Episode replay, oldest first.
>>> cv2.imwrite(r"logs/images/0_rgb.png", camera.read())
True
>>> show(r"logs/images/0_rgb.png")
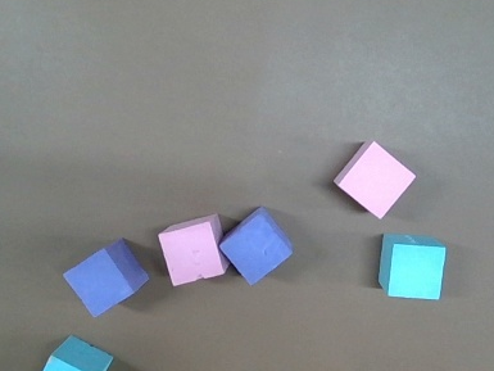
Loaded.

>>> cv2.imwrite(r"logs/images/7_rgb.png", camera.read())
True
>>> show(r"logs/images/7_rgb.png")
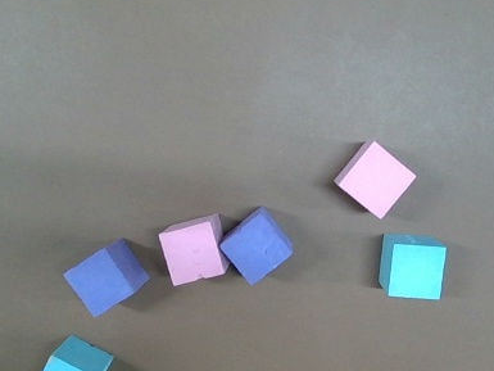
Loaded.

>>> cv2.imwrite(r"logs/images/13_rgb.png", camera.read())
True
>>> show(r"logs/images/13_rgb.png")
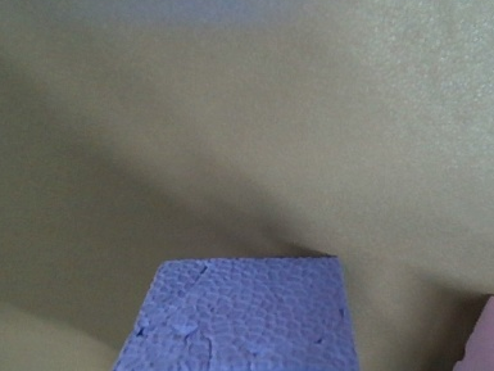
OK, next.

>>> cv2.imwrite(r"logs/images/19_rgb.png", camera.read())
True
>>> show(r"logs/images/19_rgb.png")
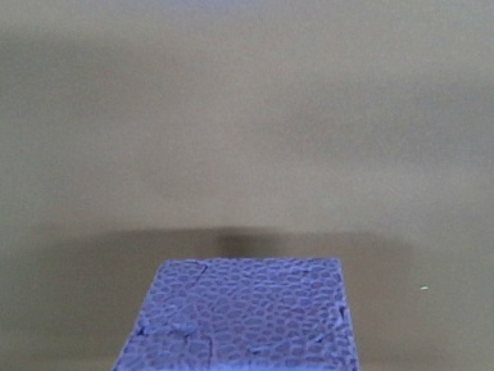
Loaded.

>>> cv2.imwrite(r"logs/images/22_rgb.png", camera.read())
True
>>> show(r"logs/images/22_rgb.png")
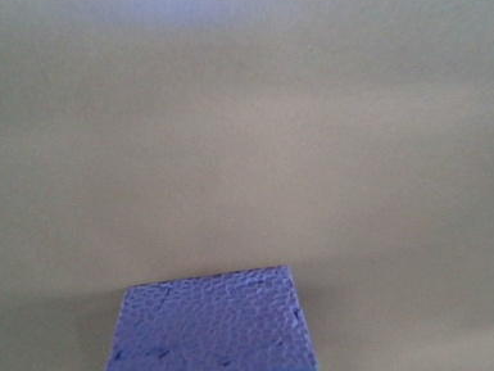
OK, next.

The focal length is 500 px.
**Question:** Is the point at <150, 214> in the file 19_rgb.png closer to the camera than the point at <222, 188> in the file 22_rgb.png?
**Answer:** No

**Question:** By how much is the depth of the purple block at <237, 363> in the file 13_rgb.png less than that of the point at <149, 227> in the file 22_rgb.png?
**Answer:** 59 mm

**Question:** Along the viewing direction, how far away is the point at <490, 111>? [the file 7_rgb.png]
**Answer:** 562 mm

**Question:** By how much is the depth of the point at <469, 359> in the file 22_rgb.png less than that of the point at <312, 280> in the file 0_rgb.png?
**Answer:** 382 mm

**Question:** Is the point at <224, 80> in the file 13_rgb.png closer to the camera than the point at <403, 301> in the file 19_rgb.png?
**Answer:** Yes

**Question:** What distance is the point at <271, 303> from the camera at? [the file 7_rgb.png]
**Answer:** 610 mm

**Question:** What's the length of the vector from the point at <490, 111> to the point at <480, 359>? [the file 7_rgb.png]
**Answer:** 307 mm

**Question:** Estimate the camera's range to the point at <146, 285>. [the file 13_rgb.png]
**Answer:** 176 mm

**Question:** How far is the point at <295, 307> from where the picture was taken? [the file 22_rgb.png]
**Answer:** 165 mm

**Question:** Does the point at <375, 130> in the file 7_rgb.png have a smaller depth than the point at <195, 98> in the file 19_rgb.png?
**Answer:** No

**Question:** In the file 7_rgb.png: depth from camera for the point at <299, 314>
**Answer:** 608 mm

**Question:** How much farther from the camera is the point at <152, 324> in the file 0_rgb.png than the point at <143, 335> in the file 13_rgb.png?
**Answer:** 496 mm

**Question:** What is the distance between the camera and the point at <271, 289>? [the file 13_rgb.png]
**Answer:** 150 mm

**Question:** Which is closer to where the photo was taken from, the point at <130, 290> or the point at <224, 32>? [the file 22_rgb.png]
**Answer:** The point at <224, 32>

